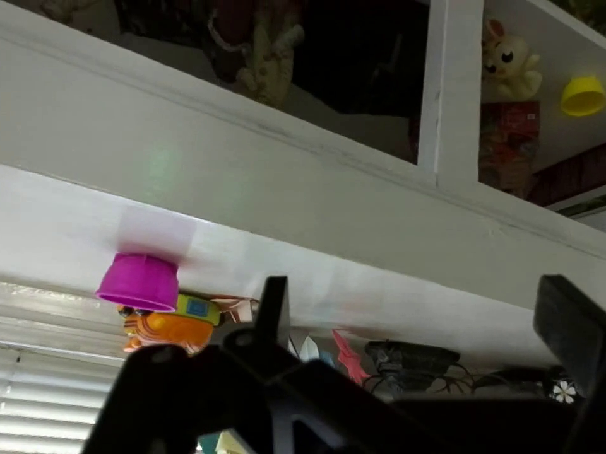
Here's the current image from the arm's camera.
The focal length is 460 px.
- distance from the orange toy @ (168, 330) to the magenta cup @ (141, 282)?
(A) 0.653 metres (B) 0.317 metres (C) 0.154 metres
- C
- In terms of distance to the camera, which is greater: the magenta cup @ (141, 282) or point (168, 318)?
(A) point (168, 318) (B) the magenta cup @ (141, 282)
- A
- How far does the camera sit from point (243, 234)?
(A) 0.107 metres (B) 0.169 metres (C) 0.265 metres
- C
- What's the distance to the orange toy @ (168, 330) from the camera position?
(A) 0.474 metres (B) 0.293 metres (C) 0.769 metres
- A
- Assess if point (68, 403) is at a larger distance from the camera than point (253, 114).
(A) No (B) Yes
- B
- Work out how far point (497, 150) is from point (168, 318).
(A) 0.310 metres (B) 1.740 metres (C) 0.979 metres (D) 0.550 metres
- D
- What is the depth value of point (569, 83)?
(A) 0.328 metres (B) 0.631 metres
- B
